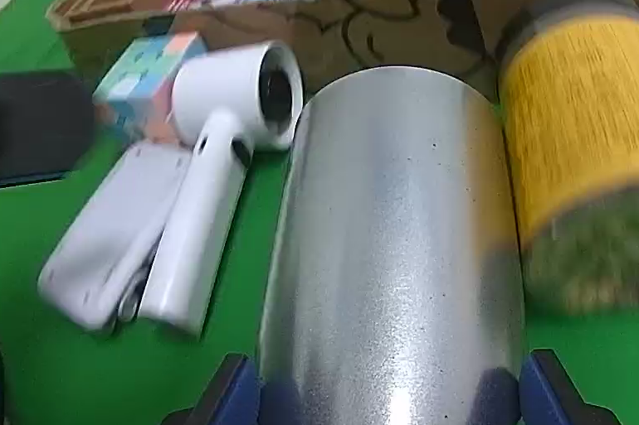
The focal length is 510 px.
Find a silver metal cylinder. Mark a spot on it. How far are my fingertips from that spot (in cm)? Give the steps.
Where the fingertips would meet: pixel (384, 361), depth ≈ 12.9 cm
Silver metal cylinder: pixel (387, 282), depth ≈ 13.2 cm
Ahead = object depth - fingertip depth = 13.2 - 12.9 = 0.3 cm
Right of the fingertips ≈ 0.1 cm
Down from the fingertips ≈ -2.1 cm
Straight-line distance = √(ahead² + right² + down²) = √(0.3² + 0.1² + (-2.1)²) = 2.1 cm
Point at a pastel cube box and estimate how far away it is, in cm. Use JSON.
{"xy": [147, 84], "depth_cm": 24.6}
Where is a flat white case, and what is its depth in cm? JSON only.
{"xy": [106, 241], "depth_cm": 22.8}
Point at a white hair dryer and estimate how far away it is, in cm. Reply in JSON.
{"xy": [221, 183], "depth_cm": 22.9}
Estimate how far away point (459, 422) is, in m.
0.11
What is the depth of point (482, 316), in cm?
13.2
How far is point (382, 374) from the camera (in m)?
0.12
